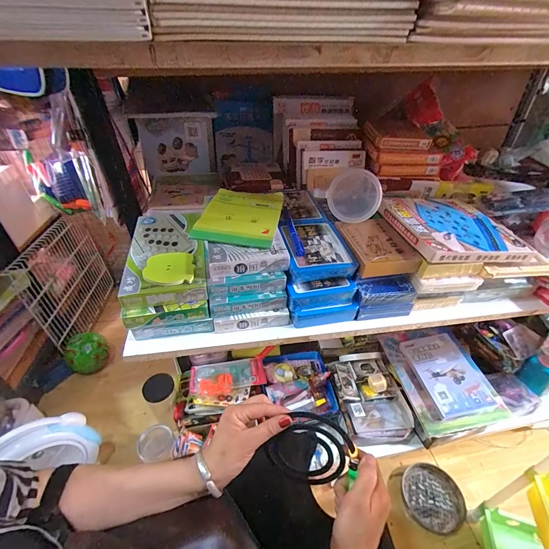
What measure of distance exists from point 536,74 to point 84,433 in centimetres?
168.7

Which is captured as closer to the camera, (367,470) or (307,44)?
(307,44)

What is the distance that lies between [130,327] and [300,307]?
24.4cm

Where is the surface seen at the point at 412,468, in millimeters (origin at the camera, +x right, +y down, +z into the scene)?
(375, 528, 786)

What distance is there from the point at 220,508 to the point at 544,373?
97.2 centimetres

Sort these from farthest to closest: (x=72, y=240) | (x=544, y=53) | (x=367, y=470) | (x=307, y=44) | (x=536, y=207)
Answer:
(x=72, y=240) → (x=536, y=207) → (x=367, y=470) → (x=544, y=53) → (x=307, y=44)

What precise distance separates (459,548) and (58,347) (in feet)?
4.224

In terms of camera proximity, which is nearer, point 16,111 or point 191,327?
point 191,327

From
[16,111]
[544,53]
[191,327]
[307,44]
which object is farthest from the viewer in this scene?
[16,111]

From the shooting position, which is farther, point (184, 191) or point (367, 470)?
point (184, 191)

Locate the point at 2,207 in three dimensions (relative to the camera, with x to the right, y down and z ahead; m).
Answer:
(-0.828, -0.205, 0.877)

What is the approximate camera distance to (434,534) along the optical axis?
68.9 centimetres

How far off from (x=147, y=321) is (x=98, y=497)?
0.201 metres

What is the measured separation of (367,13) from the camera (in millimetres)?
227

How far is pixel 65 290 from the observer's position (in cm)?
109.7

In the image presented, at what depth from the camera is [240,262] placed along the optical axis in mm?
405

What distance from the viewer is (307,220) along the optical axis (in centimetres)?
54.1

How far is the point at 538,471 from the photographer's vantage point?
0.522m

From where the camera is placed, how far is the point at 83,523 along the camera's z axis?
0.309m

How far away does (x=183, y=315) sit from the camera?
0.412 meters

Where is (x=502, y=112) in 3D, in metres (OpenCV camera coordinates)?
(0.793, -0.563, 1.003)

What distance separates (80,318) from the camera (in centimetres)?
116.5

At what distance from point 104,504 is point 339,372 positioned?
2.196 feet
